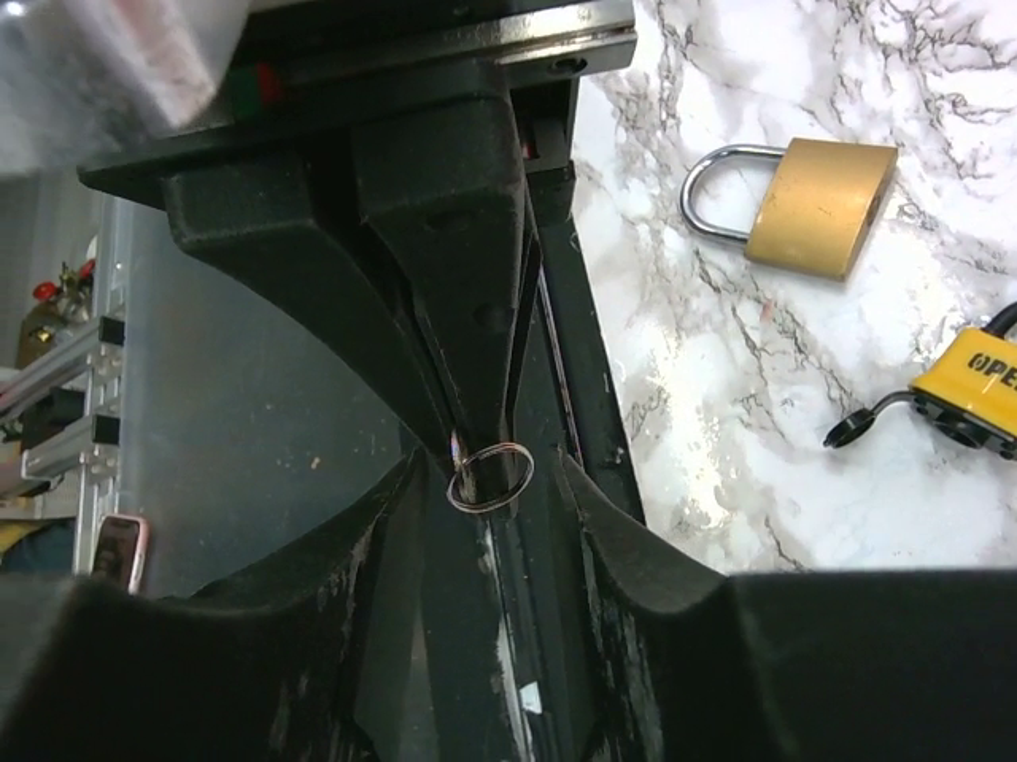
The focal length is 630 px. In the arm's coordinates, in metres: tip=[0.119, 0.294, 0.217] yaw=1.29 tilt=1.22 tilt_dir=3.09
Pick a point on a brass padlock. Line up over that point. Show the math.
Brass padlock: pixel (823, 194)
Spot straight below the gripper: (494, 468)
Offset right in the picture ≈ 0.077 m
Offset up in the picture ≈ 0.148 m
Picture right, in the arm's axes = (cos(yaw), sin(yaw)) = (cos(1.29), sin(1.29)) = (0.277, 0.961)
Picture up, in the arm's axes = (-sin(yaw), cos(yaw)) = (-0.961, 0.277)
Move = offset right × picture right + offset up × picture up = 0.077 × (0.277, 0.961) + 0.148 × (-0.961, 0.277) = (-0.121, 0.115) m
New position = tip + move = (0.119, 0.294) + (-0.121, 0.115) = (-0.002, 0.409) m
Length of the move = √((-0.121)² + 0.115²) = 0.167 m
Lined up to begin with (within 0.02 m)? 0.167 ≥ 0.02, so no
